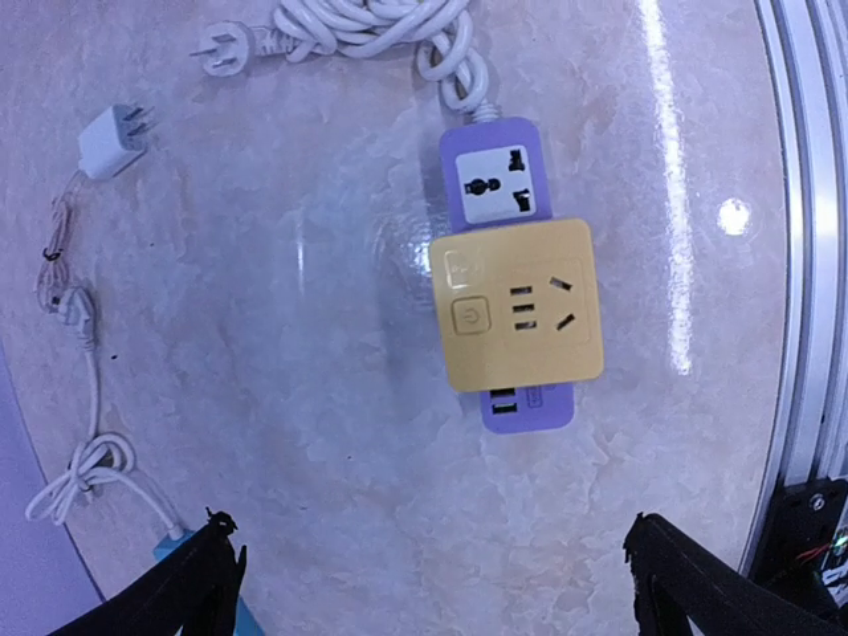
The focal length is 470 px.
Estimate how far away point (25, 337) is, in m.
0.355
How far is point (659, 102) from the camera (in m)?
0.213
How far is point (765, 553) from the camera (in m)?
0.245
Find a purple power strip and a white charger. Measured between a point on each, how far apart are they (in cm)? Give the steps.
Purple power strip: at (525, 410), depth ≈ 23.6 cm
White charger: at (113, 142), depth ≈ 25.3 cm
Offset across the image ≈ 31.2 cm
Depth offset = 25.3 - 23.6 = 1.7 cm
Total distance = √(offset across the image² + depth offset²) = √(31.2² + 1.7²) = 31.2 cm
